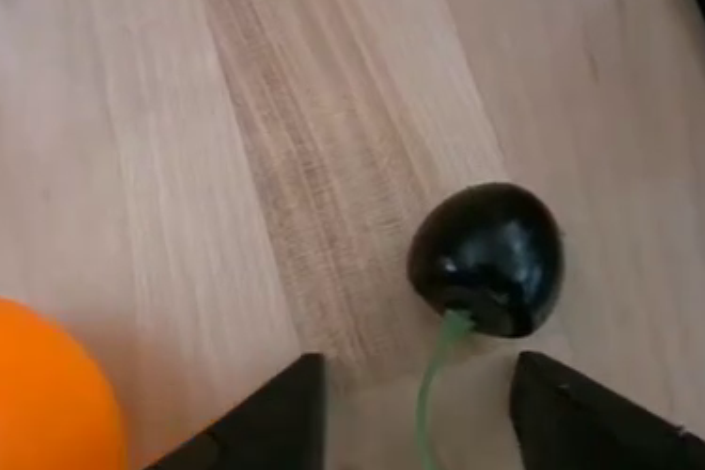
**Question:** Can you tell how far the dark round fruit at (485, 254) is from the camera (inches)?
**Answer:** About 3.3 in from the camera.

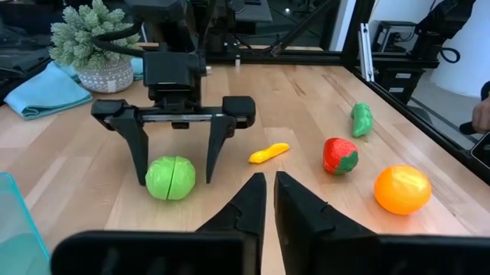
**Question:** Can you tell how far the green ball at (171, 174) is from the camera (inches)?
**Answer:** About 10.2 in from the camera.

